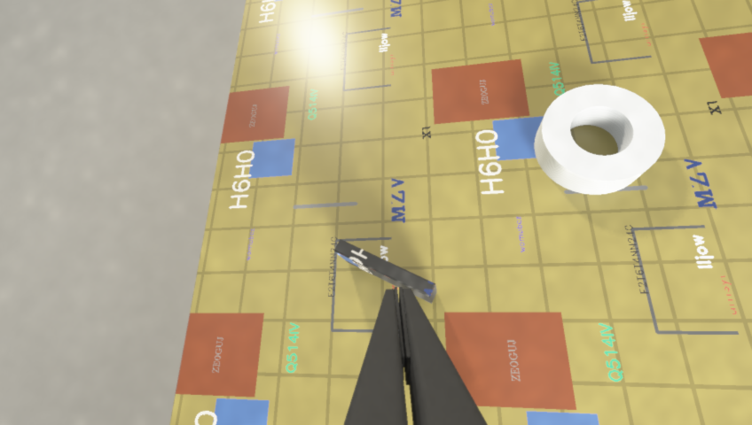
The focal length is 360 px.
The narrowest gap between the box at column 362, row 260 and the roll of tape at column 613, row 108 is 3.8 inches.
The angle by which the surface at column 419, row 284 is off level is 1°.
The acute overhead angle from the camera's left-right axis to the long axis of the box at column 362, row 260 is 27°.
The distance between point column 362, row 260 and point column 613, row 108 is 6.5 inches.
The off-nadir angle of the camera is 22°.
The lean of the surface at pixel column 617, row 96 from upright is 90°.
